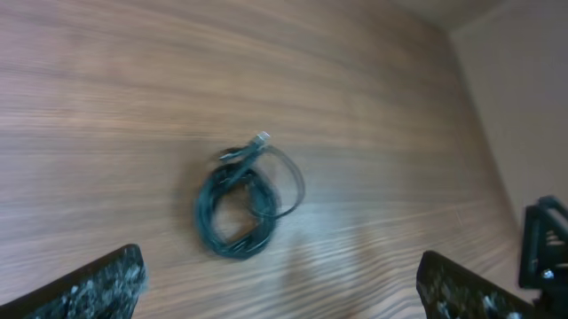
Measured in 3D, the distance from the point at (326, 22) to the point at (396, 58) is 20.9 cm.
In camera coordinates, the point at (411, 63) has a depth of 66.3 cm.
Relative to the camera, the point at (451, 195) sits at a depth of 58.9 cm.
The distance from the point at (388, 130) to the point at (451, 195) is 21.2 cm.
